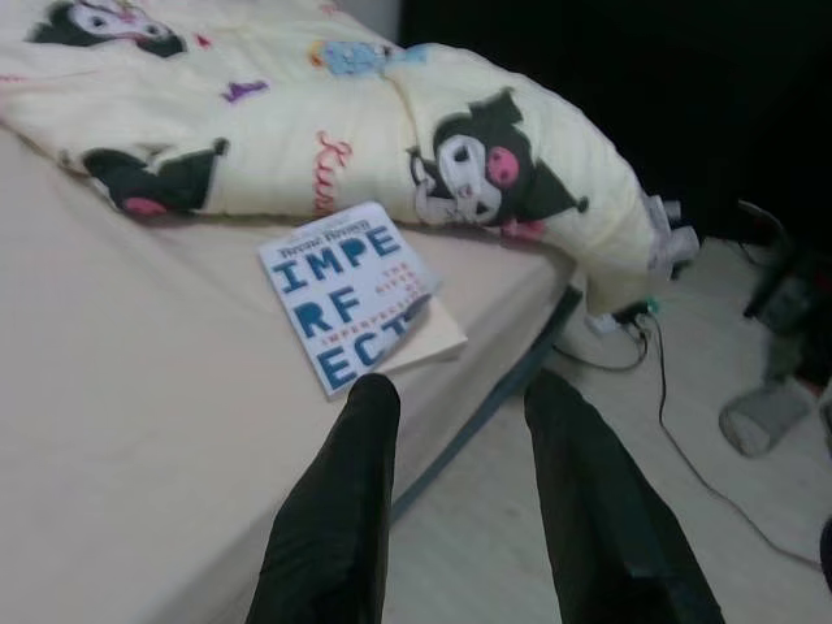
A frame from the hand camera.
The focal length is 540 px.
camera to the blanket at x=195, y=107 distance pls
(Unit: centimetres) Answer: 65.3
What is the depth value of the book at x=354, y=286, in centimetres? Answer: 53.4
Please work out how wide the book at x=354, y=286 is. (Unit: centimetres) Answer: 14.5
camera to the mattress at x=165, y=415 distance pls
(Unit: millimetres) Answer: 440
